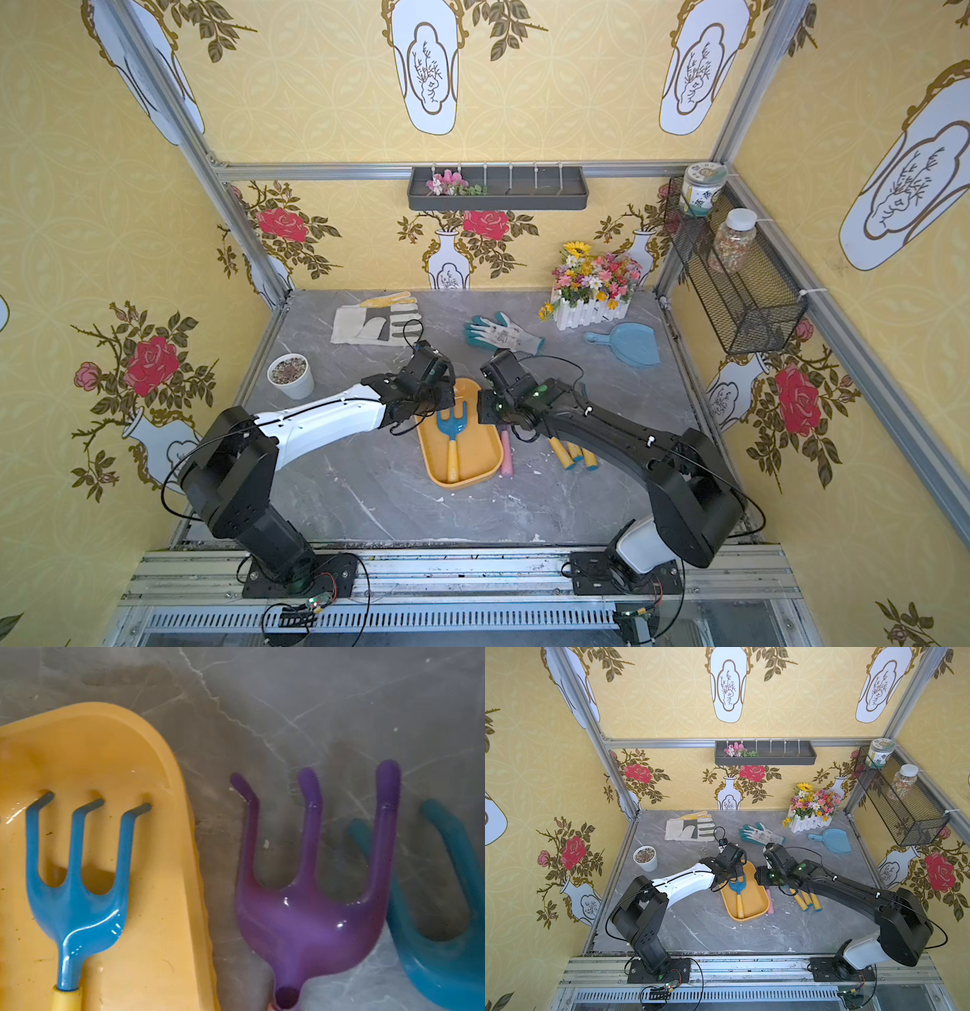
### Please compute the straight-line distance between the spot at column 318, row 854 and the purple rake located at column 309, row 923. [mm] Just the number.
38

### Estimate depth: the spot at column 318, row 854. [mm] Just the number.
201

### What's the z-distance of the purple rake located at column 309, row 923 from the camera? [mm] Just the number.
179

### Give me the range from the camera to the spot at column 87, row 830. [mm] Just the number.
209

